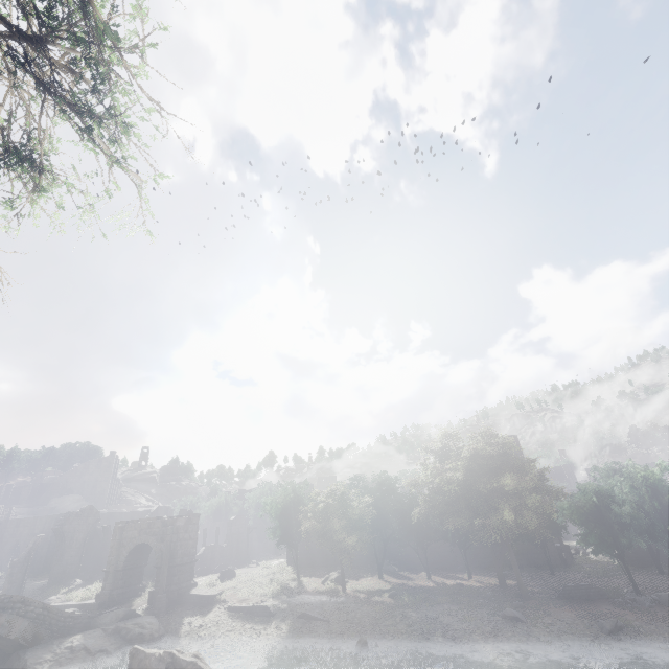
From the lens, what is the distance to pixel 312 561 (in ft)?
133

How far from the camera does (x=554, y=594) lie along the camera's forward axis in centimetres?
2514

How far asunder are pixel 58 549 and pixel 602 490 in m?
52.9

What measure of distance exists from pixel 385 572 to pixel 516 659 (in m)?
19.8

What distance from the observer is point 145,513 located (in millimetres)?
52562

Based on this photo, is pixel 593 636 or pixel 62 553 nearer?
pixel 593 636

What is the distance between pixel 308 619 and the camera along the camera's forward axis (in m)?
23.6

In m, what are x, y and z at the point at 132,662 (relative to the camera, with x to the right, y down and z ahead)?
(-10.24, 16.59, 16.94)

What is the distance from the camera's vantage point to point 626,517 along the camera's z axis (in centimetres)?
2320

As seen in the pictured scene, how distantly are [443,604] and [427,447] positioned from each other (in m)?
12.2

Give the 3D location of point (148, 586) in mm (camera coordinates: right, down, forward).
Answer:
(-18010, 24504, 32469)

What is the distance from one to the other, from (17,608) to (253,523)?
170 ft

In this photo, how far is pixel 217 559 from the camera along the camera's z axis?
4603cm

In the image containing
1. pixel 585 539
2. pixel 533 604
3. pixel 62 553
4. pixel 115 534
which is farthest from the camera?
pixel 62 553

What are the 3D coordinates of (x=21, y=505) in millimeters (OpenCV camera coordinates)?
(-66218, 36149, 70750)

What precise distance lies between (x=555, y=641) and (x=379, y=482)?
63.3 ft

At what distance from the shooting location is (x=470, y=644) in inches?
771

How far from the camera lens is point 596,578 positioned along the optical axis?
2952cm

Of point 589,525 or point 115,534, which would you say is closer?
point 589,525

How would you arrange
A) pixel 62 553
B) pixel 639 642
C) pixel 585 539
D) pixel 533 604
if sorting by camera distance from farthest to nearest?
1. pixel 62 553
2. pixel 585 539
3. pixel 533 604
4. pixel 639 642

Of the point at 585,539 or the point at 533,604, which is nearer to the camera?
the point at 533,604

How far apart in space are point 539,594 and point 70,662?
31.3 meters

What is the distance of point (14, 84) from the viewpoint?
2.64 m
